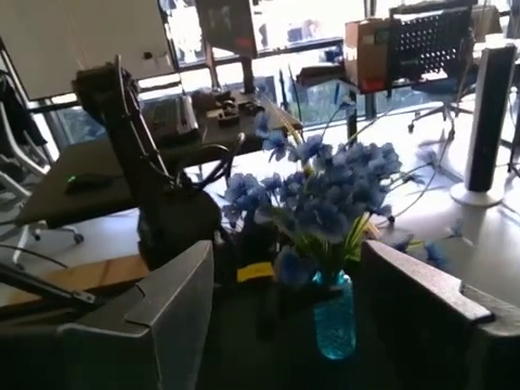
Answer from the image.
Advance the TCP 0.4 m along its approach direction: would it remain short of the vase?
Options: Yes | No
Answer:
No
Do the fingers need to come up or go down in the wrist cam's view to aim at the vase?
Options: down | up
Answer:
down
For alignment with the vase, would you move the gripper left or right?
Options: left | right
Answer:
right
